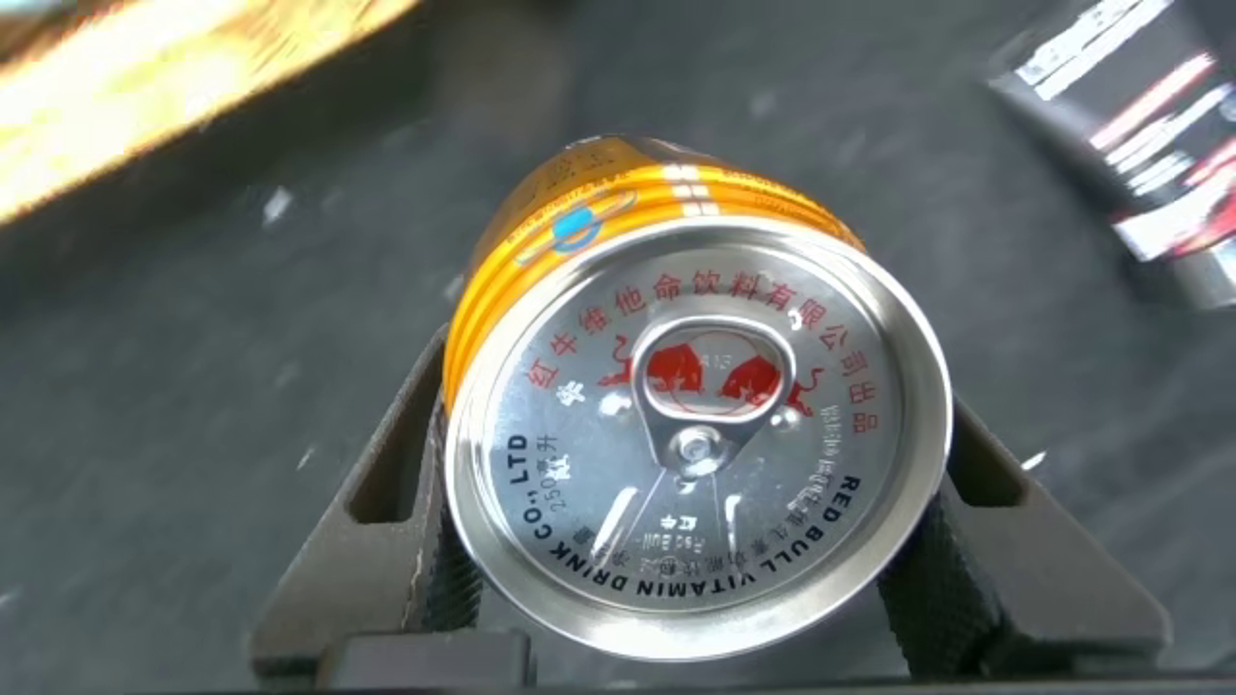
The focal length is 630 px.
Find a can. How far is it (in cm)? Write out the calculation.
Location: (698, 394)
Edges: (452, 327), (925, 504)
Apparent size = sqrt((925 - 452)**2 + (504 - 327)**2) = 505 px
True size ~ 6.8 cm
Depth = focal length * true size / apparent size = 630 * 6.8 / 505 = 8.5 cm
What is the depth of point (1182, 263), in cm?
23.1
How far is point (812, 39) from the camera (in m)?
0.20
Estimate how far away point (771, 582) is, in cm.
8.5
